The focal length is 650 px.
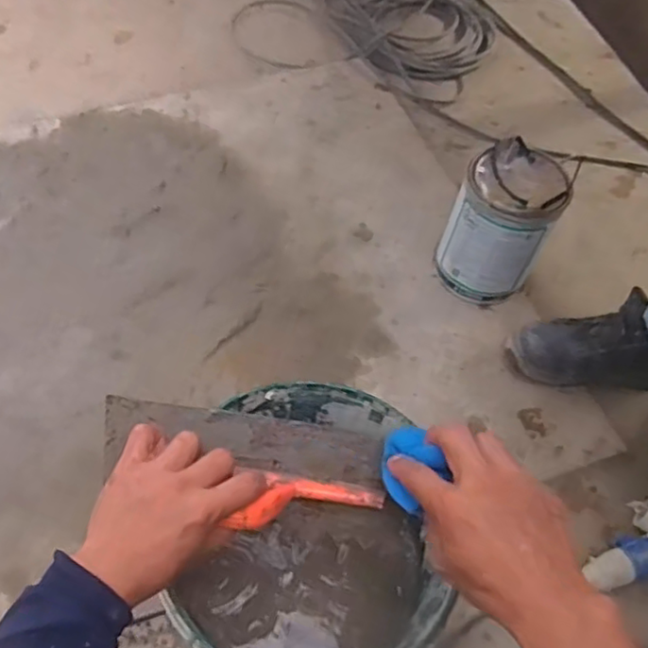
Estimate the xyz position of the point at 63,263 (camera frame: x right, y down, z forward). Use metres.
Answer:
(-0.466, -0.104, 1.146)

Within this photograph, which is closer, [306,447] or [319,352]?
[306,447]

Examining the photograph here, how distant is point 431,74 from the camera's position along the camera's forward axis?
156.7 centimetres

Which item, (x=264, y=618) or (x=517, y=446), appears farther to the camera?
(x=517, y=446)

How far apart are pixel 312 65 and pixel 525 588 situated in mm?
1385

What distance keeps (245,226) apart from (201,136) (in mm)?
251

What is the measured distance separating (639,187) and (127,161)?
102.4 cm

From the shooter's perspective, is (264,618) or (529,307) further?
(529,307)

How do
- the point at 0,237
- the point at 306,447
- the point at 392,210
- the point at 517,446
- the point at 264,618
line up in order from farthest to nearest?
the point at 392,210 → the point at 0,237 → the point at 517,446 → the point at 264,618 → the point at 306,447

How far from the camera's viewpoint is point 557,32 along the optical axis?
5.650ft

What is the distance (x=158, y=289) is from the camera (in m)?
1.14

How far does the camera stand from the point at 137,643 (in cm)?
78.9

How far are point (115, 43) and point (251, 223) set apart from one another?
67.9cm

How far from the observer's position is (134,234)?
47.36 inches

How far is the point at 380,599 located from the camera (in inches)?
26.72

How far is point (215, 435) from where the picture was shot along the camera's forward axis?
0.55 m

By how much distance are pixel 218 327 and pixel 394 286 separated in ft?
1.06

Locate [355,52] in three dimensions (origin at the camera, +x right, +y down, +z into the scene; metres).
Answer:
(0.064, -0.604, 1.584)

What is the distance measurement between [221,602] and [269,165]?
0.91 m

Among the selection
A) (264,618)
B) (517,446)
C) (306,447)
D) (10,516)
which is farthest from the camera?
(517,446)

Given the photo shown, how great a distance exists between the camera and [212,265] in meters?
1.19

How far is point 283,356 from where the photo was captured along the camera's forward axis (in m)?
1.08

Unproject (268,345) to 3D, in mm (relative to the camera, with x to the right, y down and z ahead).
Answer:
(-95, 40, 1088)
